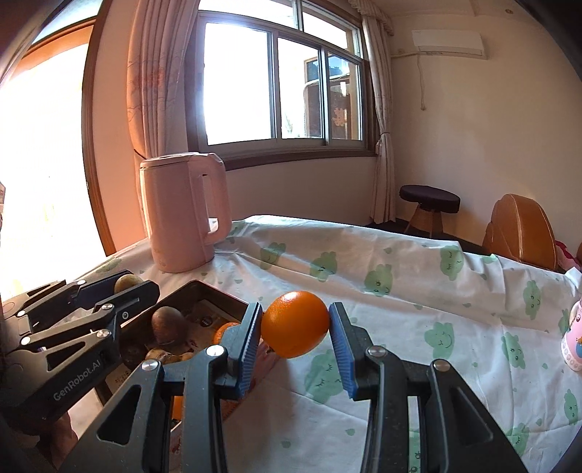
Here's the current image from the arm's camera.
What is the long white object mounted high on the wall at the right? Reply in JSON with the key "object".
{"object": "air conditioner"}
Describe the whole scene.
A black gripper holds a round orange fruit above a table covered with a white cloth that has a green leafy pattern. A box with more fruit and a pink pitcher stand on the left. Behind them are a large window with curtains, a dark round stool and a white air conditioner on the wall.
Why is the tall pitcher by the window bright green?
The pitcher isn't green; it is pink.
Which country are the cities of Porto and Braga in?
Porto and Braga are in Portugal.
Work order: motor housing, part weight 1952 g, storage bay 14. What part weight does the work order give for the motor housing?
The work order gives a part weight of 1952 g.
How far back from the lens is the orange located at (295, 324), in centimeters? Leave out the unit.
10.4
